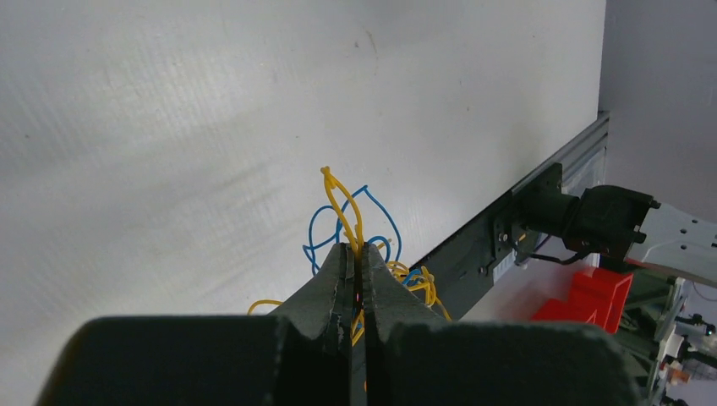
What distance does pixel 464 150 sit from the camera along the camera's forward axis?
414mm

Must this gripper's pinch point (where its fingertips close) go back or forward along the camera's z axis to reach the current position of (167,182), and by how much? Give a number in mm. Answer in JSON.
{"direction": "forward", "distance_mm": 76}

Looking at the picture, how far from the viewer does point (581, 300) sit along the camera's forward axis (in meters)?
0.742

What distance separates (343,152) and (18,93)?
199 mm

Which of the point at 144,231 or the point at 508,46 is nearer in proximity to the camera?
the point at 144,231

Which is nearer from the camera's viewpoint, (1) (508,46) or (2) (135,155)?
(2) (135,155)

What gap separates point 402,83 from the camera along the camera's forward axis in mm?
330

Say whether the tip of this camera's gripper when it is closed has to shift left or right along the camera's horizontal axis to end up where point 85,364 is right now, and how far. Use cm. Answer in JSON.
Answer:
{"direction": "left", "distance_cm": 2.2}

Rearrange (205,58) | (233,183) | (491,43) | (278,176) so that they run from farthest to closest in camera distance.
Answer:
(491,43) → (278,176) → (233,183) → (205,58)

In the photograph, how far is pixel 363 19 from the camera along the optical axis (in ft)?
0.943

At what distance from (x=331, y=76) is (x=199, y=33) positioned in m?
0.097

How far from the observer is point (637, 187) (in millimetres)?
719

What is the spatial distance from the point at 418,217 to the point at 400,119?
0.355 feet

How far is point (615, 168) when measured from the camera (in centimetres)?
72.8

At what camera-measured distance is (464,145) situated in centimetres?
41.1

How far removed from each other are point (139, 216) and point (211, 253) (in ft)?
0.172

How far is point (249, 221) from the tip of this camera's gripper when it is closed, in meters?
0.143

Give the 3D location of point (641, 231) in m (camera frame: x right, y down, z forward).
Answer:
(0.328, 0.029, 0.429)

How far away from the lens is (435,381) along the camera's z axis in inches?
1.18

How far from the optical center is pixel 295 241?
0.975ft

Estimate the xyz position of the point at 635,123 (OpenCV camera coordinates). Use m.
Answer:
(0.493, -0.152, 0.658)

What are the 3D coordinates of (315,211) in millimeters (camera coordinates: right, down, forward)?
(-39, 4, 303)

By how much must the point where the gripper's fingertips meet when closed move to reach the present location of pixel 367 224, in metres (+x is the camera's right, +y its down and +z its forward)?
(0.005, -0.002, 0.195)

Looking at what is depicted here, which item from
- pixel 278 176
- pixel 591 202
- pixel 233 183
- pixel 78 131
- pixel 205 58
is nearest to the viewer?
pixel 78 131

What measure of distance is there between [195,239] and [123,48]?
11.9 centimetres

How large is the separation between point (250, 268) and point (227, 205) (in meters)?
0.053

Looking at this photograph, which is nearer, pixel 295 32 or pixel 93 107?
pixel 93 107
